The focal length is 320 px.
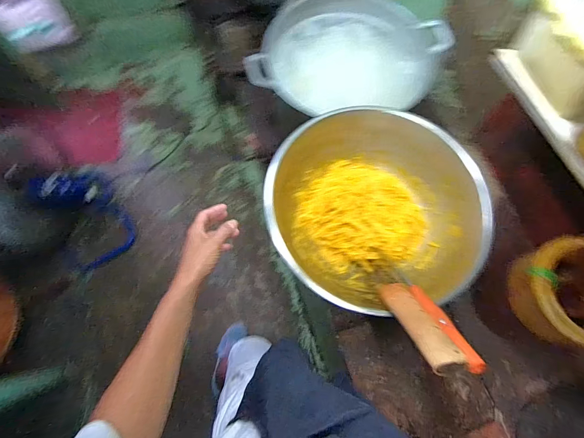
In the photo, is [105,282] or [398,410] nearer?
[398,410]

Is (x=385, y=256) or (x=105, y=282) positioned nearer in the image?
(x=385, y=256)

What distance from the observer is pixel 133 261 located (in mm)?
1490

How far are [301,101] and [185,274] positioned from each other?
1.801 feet

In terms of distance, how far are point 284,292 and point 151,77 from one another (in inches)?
50.37

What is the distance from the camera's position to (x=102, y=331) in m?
1.410

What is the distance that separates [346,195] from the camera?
0.756m

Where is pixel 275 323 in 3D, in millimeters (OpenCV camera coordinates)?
(-66, 430, 1328)

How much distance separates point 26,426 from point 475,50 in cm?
189.6

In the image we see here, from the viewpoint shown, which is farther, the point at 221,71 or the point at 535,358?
the point at 221,71

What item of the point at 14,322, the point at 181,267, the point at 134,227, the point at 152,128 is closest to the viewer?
the point at 181,267

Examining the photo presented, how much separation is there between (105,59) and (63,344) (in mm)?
1374

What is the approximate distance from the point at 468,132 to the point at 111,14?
163.3cm

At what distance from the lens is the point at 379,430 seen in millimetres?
391

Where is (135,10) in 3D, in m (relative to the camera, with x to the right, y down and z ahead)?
(-0.737, -0.981, 1.523)

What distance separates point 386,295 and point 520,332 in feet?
1.340

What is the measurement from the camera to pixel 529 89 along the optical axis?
588mm

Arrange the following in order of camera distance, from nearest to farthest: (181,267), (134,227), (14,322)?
(181,267), (14,322), (134,227)

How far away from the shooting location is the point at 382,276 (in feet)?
2.460

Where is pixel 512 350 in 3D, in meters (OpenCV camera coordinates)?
(0.516, 0.308, 0.756)

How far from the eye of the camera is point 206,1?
1436 millimetres

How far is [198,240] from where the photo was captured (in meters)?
0.491

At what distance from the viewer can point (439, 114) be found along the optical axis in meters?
1.040
